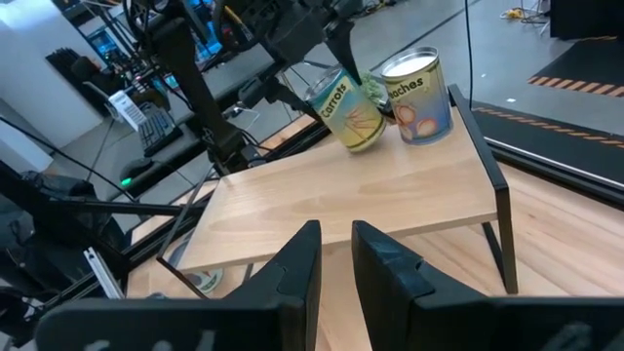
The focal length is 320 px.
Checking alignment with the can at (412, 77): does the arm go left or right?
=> right
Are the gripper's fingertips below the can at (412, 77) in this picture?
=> yes
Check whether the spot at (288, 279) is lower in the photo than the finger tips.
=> yes
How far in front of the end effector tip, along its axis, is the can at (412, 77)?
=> 10.3 in
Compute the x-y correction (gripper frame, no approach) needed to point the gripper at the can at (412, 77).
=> right 4.0 in, then up 1.5 in
